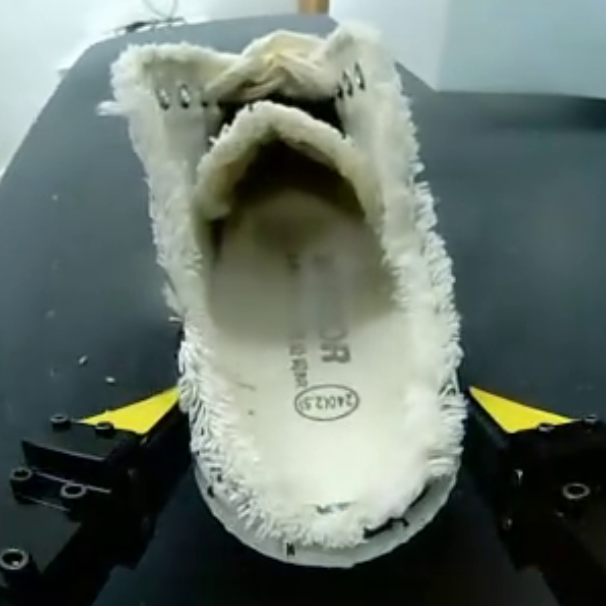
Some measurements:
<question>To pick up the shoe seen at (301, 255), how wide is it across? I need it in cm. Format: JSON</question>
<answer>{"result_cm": 6.7}</answer>
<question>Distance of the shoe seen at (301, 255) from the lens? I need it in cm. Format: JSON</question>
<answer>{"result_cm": 14.0}</answer>
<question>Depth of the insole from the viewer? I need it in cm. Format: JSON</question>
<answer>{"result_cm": 12.2}</answer>
